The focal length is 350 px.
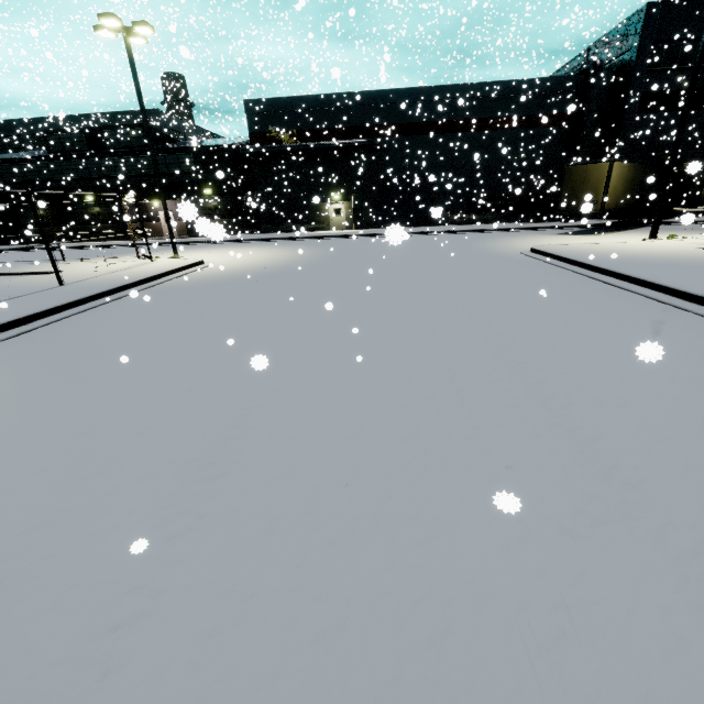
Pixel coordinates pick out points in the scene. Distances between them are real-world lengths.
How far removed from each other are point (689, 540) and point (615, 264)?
11250 millimetres

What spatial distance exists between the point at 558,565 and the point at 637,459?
1.66 metres

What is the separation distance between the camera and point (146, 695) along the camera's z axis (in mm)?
1866

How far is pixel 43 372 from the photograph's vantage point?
5949 millimetres

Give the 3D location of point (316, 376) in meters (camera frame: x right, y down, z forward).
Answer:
(-0.54, 0.37, 5.30)

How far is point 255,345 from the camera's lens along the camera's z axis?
261 inches

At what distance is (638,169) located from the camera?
21938mm

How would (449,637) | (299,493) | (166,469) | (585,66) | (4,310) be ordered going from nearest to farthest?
(449,637) < (299,493) < (166,469) < (4,310) < (585,66)

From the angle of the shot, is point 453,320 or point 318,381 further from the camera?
point 453,320

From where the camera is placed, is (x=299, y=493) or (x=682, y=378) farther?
(x=682, y=378)

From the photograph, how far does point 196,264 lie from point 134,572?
16072 mm

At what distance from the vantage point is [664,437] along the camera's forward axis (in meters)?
3.64

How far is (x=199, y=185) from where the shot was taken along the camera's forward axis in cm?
3306

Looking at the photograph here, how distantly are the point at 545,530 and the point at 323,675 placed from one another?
1834 millimetres

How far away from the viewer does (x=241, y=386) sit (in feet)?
16.8

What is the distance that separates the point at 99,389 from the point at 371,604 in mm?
5007

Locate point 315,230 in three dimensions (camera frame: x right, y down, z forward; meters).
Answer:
(-3.59, -11.85, 34.31)

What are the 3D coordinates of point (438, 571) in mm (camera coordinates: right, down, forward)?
(596, 1515, 2430)

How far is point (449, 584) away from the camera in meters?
2.34

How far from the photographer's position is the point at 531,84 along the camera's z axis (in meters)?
28.5

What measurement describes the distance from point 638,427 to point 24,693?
17.5 feet

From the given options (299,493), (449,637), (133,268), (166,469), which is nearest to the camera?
(449,637)

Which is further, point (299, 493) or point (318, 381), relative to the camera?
point (318, 381)
